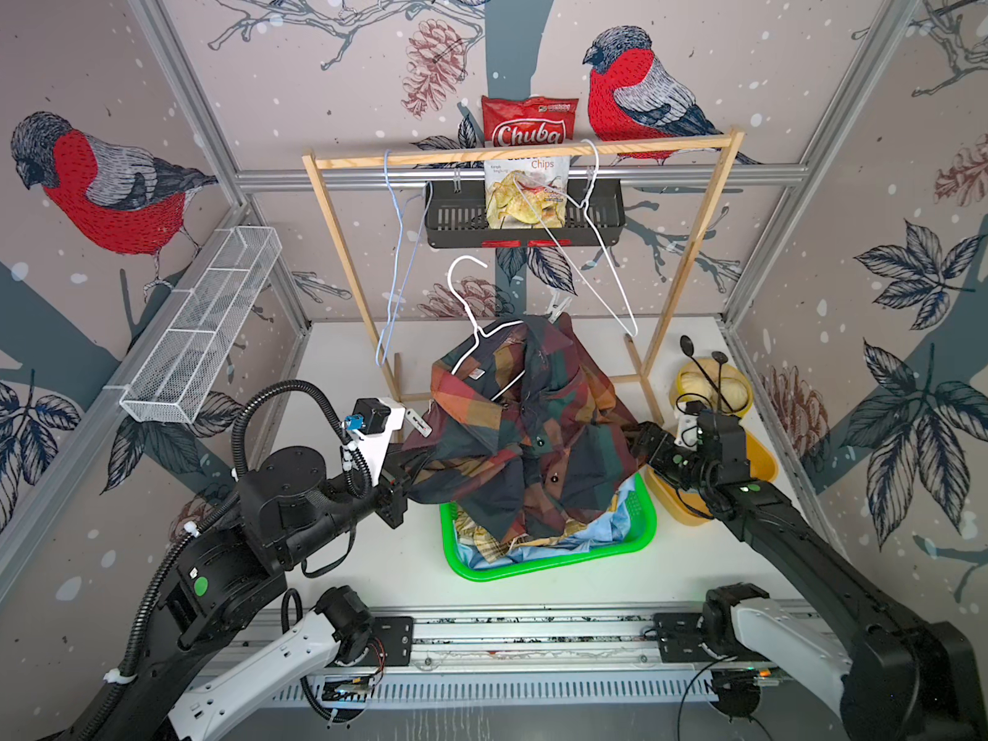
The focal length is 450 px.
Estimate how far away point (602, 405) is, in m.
0.861
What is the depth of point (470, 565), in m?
0.772
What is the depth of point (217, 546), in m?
0.414
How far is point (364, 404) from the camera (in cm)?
46.9
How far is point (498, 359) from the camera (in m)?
0.667
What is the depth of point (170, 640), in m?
0.389
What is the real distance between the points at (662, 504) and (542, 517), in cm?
31.3
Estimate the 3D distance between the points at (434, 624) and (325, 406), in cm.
54.4
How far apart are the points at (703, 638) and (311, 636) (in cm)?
60.7
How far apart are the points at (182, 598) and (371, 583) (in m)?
0.464
